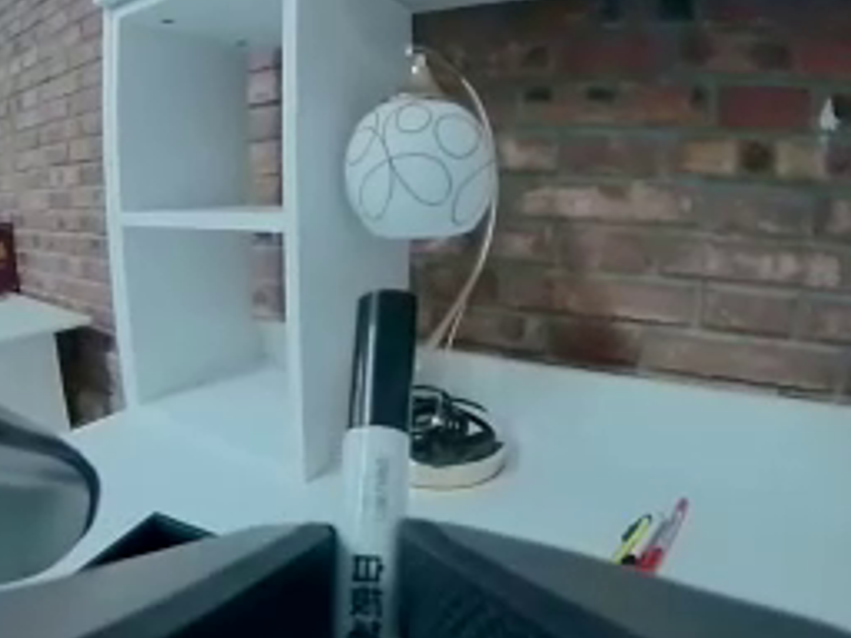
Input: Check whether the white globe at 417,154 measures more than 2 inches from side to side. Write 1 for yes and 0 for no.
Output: 1
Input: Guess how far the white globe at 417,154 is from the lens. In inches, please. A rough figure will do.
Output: 15 inches
